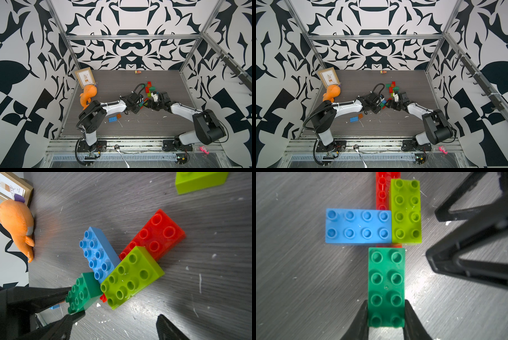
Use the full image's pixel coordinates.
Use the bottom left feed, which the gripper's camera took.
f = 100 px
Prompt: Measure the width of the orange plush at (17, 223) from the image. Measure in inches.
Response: 4.3 inches

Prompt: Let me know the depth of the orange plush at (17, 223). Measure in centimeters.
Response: 37.6 centimeters

